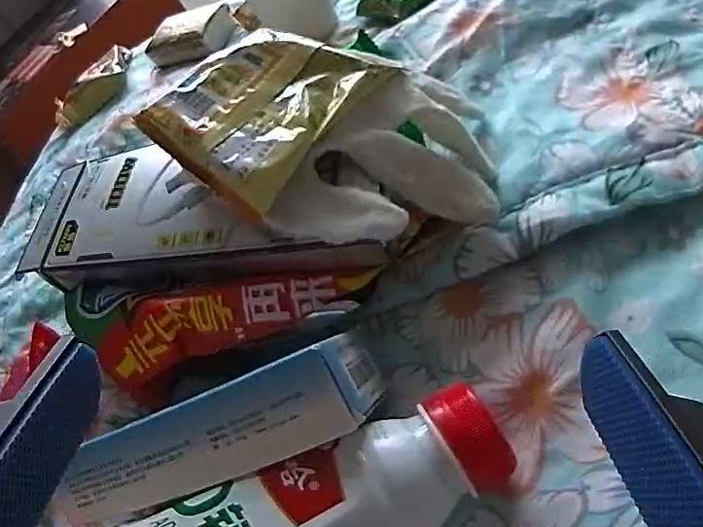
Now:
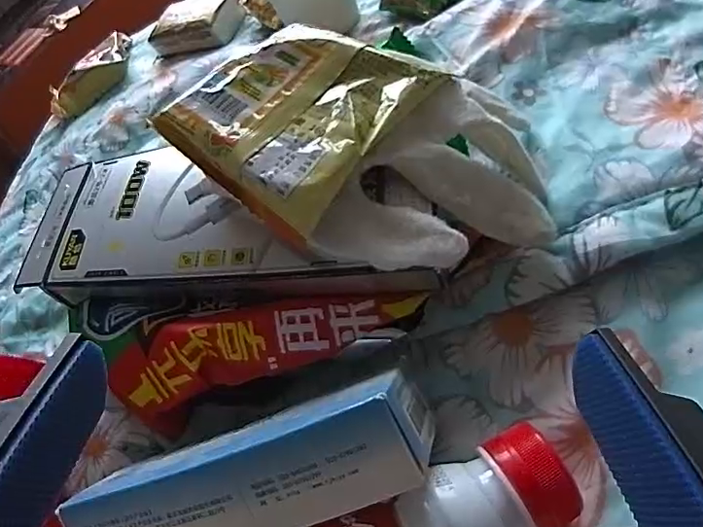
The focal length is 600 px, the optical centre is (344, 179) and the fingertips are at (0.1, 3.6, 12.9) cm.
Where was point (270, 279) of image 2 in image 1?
[236, 256]
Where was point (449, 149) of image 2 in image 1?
[397, 135]
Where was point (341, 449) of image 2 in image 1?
[282, 397]
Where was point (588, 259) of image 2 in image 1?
[531, 233]
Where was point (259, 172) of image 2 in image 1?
[222, 159]
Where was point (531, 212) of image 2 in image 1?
[474, 191]
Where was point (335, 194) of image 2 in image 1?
[290, 176]
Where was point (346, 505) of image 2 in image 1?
[289, 449]
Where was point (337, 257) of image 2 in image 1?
[293, 233]
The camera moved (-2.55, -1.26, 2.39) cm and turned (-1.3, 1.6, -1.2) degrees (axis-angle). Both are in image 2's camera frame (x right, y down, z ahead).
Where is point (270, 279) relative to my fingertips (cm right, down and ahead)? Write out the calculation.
Same point in image 1: (236, 256)
Lens distortion: small
Without the rotation = (236, 256) rotated by (1.3, -1.6, 1.2) degrees = (217, 240)
Shift in x = 217 - 270 = -53 px
Pixels from centre = 217 - 344 = -127 px
Depth = (focal length * move right - pixels from centre * move ahead) / shift = (600 * (-2.55) - (-127) * 2.39) / (-53) = (-1530 - (-303.53)) / (-53) = -1226.47 / (-53) = 23.1 cm
Right of the camera = (x - centre x) * depth / focal length = (270 - 344) * 23.1 / 600 = -2.8 cm
Down from the camera = (y - centre y) * depth / focal length = (279 - 179) * 23.1 / 600 = 3.9 cm
Offset = (right, down, depth) - fingertips = (-2.8, 3.9, 23.1) - (0.1, 3.6, 12.9) = (-2.9, 0.3, 10.2) cm
Between the fingers? no
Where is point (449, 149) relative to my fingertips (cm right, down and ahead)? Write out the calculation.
Same point in image 1: (397, 135)
Lens distortion: small
Without the rotation = (397, 135) rotated by (1.3, -1.6, 1.2) degrees = (381, 122)
Shift in x = 381 - 449 = -68 px
Pixels from centre = 381 - 344 = 37 px
Depth = (focal length * move right - pixels from centre * move ahead) / shift = (600 * (-2.55) - 37 * 2.39) / (-68) = (-1530 - 88.43) / (-68) = -1618.43 / (-68) = 23.8 cm
Right of the camera = (x - centre x) * depth / focal length = (449 - 344) * 23.8 / 600 = 4.2 cm
Down from the camera = (y - centre y) * depth / focal length = (149 - 179) * 23.8 / 600 = -1.2 cm
Offset = (right, down, depth) - fingertips = (4.2, -1.2, 23.8) - (0.1, 3.6, 12.9) = (4.1, -4.8, 10.9) cm
Between the fingers? no
